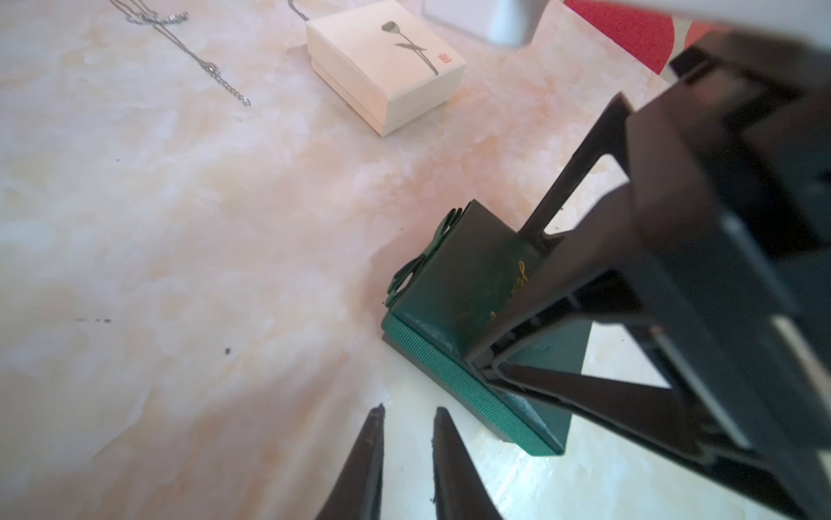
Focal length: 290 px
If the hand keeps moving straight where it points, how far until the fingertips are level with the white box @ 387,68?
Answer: 17.5 centimeters from the fingertips.
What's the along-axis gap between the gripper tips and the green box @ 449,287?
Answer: It's 4.6 centimeters.
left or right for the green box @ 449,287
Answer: Right!
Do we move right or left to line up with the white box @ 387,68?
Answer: It's left for the white box @ 387,68.
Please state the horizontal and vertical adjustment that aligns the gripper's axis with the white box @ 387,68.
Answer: Move the gripper 1.6 centimeters to the left and 10.4 centimeters up.
